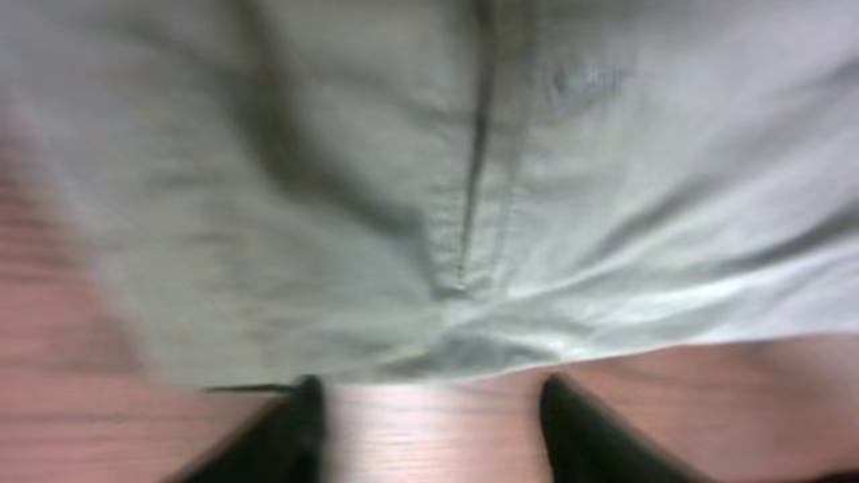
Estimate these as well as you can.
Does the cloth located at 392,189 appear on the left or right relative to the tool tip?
left
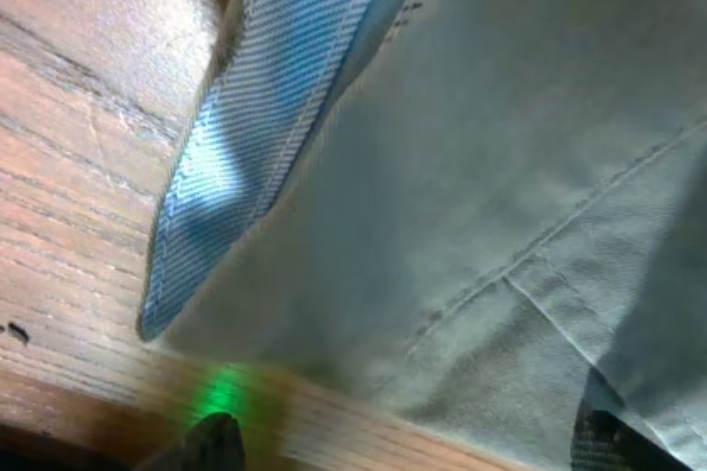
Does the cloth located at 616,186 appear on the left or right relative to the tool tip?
right
